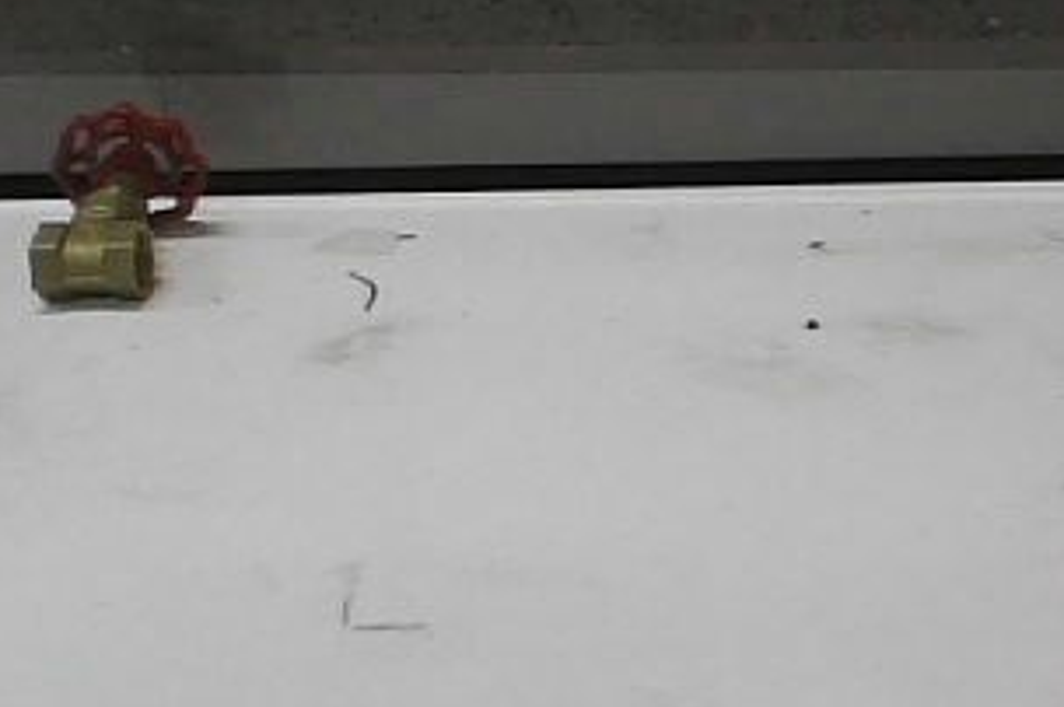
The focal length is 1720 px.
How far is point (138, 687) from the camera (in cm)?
38.5
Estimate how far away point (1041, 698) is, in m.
0.376
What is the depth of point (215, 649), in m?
0.397
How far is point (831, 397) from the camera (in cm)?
50.6
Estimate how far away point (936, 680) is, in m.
0.382
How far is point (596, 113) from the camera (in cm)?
66.1
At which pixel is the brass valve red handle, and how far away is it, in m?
(120, 159), 0.600 m
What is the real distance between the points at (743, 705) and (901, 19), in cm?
32.2
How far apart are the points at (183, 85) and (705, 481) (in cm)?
30.2
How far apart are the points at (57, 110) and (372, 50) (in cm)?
12.8
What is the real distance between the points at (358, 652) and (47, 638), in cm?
7.5
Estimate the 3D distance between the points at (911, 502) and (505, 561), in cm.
10.7
